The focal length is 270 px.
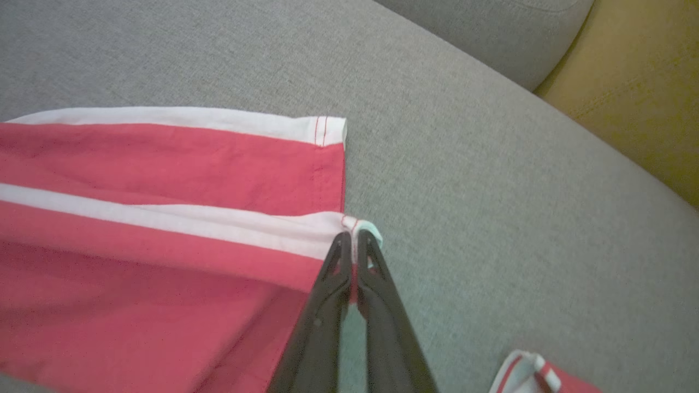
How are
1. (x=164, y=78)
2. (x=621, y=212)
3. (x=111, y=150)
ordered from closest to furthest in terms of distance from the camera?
(x=111, y=150), (x=164, y=78), (x=621, y=212)

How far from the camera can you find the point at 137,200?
0.147m

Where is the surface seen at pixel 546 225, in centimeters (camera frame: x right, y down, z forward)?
(14.3, 0.5, 19.4)

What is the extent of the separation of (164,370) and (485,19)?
1.308 feet

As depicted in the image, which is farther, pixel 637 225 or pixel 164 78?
pixel 637 225

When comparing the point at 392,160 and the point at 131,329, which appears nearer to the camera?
the point at 131,329

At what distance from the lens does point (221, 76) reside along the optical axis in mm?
184

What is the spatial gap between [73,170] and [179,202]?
6.8 centimetres

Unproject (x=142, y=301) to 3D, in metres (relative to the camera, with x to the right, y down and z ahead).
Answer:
(-0.109, 0.044, 0.140)

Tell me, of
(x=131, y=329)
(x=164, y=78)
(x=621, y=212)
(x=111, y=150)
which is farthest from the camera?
(x=621, y=212)

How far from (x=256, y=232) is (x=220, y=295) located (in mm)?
45

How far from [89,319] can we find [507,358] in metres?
0.241

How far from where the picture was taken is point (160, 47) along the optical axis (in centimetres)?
18.4

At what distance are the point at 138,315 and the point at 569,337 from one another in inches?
10.45

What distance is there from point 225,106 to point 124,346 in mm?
151

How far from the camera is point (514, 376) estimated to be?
0.168 metres

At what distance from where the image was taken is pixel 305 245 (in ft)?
0.414

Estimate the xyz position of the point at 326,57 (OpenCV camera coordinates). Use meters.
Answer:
(-0.017, -0.121, 0.200)

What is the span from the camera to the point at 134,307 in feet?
0.453

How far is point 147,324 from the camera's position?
13.6 cm

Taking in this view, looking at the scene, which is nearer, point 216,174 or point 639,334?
point 216,174

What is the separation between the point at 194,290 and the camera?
14.4 cm

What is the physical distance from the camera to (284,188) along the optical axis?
0.163 metres
